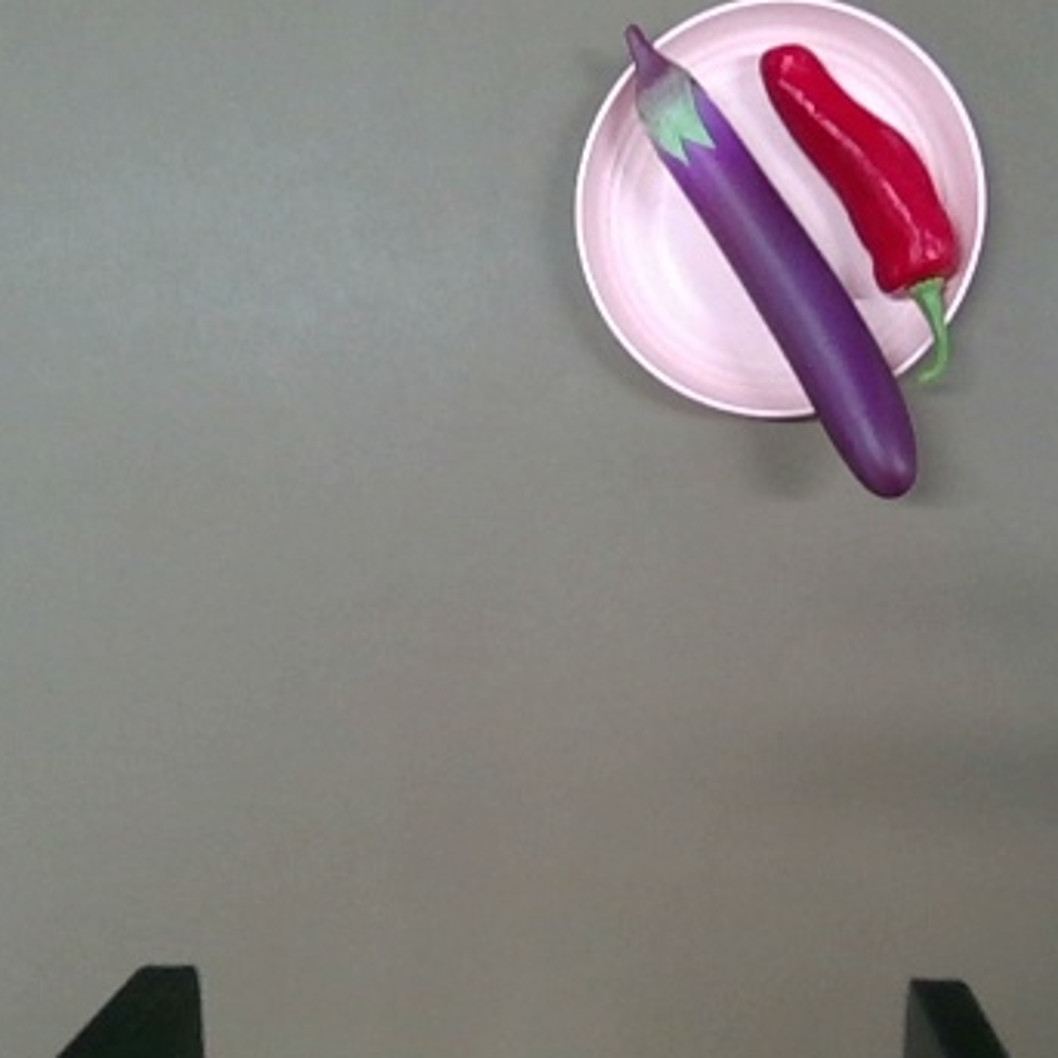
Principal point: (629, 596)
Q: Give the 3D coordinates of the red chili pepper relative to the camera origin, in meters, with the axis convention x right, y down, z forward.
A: (0.113, -0.203, 0.560)
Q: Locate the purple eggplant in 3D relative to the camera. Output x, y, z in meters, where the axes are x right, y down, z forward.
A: (0.085, -0.126, 0.549)
